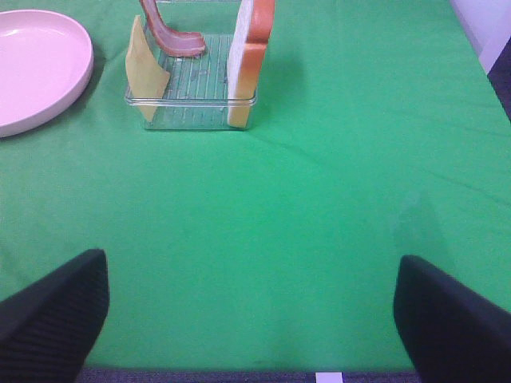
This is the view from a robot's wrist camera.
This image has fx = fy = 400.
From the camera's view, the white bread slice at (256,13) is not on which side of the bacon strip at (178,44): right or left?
Left.
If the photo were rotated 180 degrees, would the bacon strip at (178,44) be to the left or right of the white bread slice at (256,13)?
Right.
